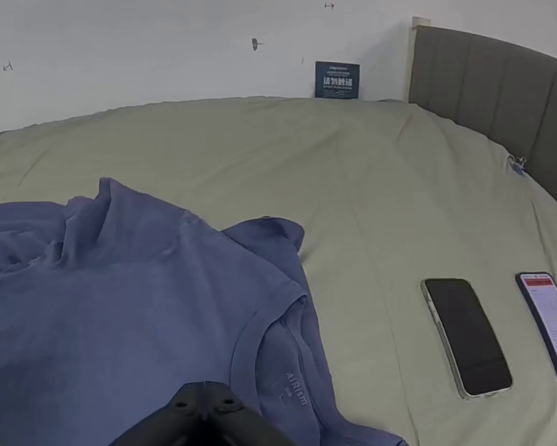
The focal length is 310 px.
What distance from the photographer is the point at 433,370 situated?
248 mm

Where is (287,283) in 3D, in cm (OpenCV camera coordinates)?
(0.9, 5.4, 27.6)

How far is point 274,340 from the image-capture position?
23.4cm

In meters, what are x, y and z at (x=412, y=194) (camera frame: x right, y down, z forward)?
(0.221, -0.049, 0.486)

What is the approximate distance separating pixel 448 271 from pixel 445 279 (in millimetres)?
19

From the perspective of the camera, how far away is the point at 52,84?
90.3 centimetres

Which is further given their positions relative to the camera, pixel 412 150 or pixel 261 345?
pixel 412 150

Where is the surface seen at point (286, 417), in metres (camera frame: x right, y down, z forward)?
(0.012, 0.135, 0.189)

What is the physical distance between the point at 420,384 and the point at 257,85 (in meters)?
1.09

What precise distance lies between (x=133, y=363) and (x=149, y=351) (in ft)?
0.05

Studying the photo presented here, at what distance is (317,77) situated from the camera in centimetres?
110.8

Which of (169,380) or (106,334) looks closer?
(169,380)

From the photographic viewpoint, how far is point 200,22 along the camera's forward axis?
92.5 cm

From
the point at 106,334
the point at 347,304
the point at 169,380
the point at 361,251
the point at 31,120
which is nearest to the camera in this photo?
the point at 169,380

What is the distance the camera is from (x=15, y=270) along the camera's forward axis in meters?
0.27

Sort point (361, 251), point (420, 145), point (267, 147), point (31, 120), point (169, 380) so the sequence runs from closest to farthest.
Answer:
point (169, 380)
point (361, 251)
point (267, 147)
point (420, 145)
point (31, 120)

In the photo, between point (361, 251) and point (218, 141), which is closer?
point (361, 251)

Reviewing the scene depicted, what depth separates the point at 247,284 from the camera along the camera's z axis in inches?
10.72

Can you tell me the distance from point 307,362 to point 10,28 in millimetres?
1439

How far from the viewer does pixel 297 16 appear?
3.181ft

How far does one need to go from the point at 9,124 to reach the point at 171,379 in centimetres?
139.2

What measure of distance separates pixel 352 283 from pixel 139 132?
625mm

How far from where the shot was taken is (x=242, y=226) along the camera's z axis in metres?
0.36
